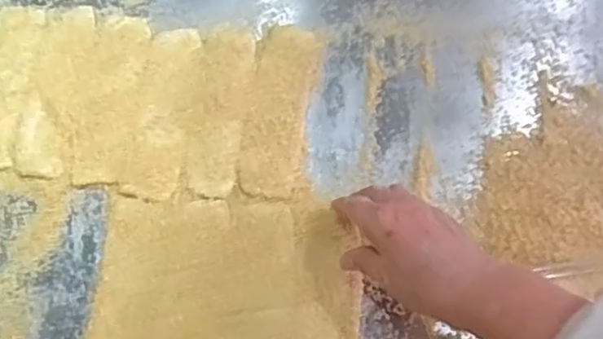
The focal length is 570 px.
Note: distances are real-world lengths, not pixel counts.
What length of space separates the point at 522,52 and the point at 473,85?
68mm

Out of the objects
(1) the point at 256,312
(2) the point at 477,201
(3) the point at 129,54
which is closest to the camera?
(1) the point at 256,312

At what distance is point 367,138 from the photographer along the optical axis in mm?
558

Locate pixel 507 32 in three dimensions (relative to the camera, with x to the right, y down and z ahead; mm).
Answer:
(217, -145, 600)

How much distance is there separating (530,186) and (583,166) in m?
0.059

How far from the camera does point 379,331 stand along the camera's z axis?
0.487 metres

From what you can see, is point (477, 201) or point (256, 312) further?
point (477, 201)

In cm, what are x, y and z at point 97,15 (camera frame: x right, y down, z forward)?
(-21.8, -16.5, 60.8)

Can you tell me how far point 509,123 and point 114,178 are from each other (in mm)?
385

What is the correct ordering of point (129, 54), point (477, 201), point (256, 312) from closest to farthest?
point (256, 312)
point (477, 201)
point (129, 54)

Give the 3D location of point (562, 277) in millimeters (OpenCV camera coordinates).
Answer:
(207, 85, 450)

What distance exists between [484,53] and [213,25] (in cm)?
28.5

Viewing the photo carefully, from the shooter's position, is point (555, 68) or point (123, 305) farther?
point (555, 68)

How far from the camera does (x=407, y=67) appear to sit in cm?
58.6

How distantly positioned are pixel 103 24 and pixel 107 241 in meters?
0.238

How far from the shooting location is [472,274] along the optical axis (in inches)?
13.92

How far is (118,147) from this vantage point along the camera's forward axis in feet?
1.782

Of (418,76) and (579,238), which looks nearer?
(579,238)

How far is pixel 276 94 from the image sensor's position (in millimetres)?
561

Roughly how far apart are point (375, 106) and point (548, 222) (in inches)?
7.67

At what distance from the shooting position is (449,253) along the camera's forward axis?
0.368m

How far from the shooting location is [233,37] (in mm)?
591

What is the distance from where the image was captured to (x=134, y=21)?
60.3 cm
